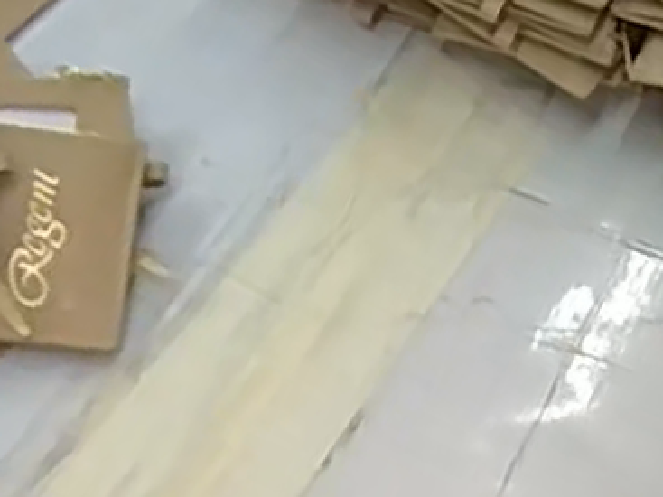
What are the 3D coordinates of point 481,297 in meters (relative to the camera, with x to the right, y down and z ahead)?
(0.052, 0.017, 0.416)

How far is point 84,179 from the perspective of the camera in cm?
41.3

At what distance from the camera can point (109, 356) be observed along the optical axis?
1.323 ft

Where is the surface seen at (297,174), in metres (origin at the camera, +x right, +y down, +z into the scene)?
(-0.012, -0.027, 0.449)

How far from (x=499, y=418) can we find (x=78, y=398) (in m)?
0.134

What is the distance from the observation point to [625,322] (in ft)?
1.328

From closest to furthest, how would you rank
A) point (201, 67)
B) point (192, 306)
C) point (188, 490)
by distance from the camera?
point (188, 490) → point (192, 306) → point (201, 67)

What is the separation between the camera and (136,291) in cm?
41.3

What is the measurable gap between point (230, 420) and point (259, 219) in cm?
8.1

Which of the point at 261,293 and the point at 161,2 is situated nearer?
the point at 261,293

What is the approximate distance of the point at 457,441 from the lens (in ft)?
1.271

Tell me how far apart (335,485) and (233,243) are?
9.8 centimetres

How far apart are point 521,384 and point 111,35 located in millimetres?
215

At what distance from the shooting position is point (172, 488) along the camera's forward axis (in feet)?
1.236

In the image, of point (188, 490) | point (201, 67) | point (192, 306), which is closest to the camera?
point (188, 490)

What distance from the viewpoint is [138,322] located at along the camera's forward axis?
1.343 feet

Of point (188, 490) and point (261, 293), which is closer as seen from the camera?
point (188, 490)

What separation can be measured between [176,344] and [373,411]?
0.069 metres

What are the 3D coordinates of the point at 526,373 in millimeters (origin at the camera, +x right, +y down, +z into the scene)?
(65, 41, 400)

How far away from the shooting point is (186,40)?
0.488 metres

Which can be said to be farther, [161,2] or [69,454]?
[161,2]

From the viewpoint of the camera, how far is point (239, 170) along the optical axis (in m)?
0.451

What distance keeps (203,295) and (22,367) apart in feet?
0.203
